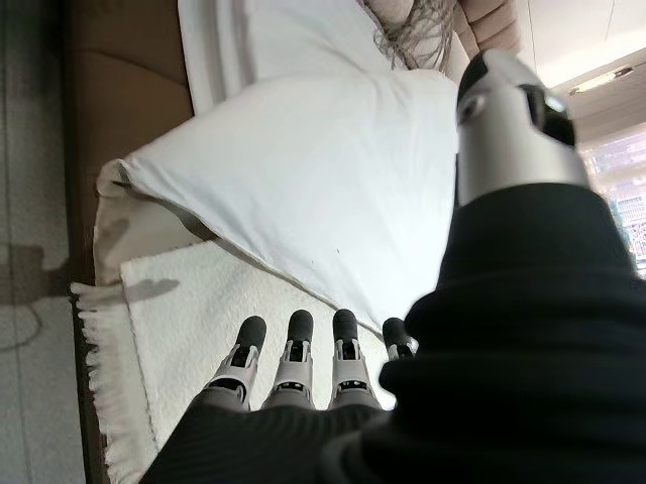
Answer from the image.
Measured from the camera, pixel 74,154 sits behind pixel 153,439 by 0.08 m.
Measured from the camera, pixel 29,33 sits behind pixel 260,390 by 0.19 m.
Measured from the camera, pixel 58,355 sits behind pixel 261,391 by 0.15 m.
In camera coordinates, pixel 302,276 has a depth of 0.41 m.
